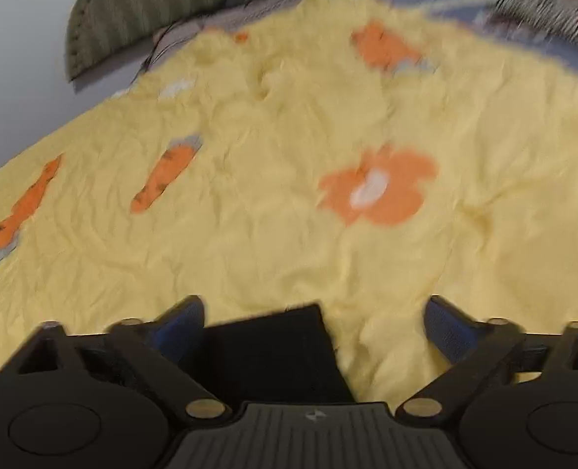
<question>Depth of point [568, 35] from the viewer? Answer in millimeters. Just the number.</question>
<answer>346</answer>
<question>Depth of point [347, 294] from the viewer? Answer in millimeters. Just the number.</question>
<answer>195</answer>
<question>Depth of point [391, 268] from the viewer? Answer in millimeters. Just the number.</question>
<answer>197</answer>
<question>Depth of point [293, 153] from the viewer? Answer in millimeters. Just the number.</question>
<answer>286</answer>
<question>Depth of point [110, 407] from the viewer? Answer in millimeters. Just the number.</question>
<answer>56</answer>
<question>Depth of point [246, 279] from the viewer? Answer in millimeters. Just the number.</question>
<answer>221</answer>
